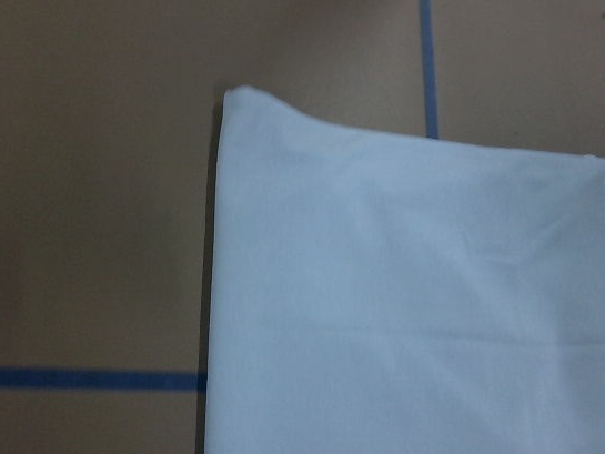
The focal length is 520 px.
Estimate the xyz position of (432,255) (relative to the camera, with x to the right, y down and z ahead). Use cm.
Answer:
(8.3, 1.9, 33.2)

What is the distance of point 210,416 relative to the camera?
0.264 meters

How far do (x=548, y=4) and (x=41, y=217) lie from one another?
42.1cm

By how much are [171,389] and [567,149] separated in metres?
0.337

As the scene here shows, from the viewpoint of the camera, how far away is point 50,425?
0.784 feet

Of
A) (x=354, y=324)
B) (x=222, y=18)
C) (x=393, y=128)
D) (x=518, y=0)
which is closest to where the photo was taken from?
(x=354, y=324)

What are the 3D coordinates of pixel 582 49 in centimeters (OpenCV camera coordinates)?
(23.4, -14.9, 43.5)

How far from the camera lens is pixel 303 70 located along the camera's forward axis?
1.099 ft

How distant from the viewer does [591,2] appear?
0.456 metres

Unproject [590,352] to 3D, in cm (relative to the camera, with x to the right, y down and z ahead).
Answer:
(19.9, 8.7, 35.7)

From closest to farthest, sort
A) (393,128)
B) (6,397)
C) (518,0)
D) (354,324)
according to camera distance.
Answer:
(6,397)
(354,324)
(393,128)
(518,0)

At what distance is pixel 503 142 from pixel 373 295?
0.162 m

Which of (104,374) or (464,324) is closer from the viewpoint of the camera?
(104,374)

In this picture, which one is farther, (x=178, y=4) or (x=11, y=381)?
(x=178, y=4)

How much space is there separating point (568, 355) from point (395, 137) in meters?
0.189

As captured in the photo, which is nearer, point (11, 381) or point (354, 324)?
point (11, 381)

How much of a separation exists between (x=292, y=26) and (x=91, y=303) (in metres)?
0.214

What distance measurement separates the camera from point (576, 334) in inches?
14.05

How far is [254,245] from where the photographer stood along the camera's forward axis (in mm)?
292

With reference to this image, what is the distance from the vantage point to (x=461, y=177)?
1.168 feet

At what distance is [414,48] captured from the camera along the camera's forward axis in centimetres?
37.2

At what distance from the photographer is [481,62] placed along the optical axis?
391 mm

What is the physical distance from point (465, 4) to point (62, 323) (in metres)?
0.359
